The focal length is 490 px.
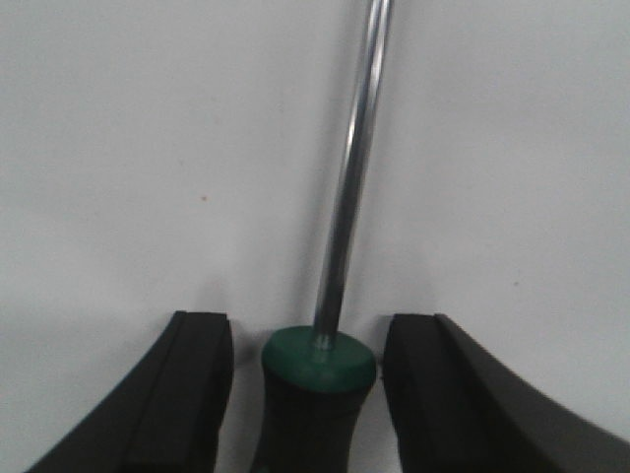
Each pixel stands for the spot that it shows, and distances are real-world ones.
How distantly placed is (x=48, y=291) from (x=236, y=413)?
0.187 feet

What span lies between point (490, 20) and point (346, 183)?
51 mm

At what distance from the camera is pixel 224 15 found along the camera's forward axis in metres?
0.114

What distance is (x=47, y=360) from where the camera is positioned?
4.98 inches

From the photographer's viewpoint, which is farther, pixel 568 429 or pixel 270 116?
pixel 270 116

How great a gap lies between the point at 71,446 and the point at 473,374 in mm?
67

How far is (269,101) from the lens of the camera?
0.117m

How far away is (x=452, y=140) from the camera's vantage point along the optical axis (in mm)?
119

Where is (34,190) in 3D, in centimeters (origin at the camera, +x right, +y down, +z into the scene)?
(-6.8, -0.7, 12.0)

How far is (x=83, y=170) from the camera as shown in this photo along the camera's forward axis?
11.9 cm

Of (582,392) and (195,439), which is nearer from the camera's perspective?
(195,439)

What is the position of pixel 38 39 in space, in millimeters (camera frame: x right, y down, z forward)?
(-64, -42, 114)

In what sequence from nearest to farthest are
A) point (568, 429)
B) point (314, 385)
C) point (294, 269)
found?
point (568, 429) < point (314, 385) < point (294, 269)

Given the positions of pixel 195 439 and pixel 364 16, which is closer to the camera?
pixel 195 439

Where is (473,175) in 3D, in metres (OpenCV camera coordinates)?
(0.039, -0.011, 0.120)

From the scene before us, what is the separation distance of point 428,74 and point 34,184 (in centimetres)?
9.8

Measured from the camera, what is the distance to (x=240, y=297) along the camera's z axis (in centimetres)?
12.4

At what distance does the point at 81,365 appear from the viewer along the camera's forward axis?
0.127m

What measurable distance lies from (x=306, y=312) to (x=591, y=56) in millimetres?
92

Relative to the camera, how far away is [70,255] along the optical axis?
12.2 cm

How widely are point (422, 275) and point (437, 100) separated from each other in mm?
43

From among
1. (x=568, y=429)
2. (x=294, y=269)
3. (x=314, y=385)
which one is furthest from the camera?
(x=294, y=269)

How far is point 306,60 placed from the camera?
0.116 metres
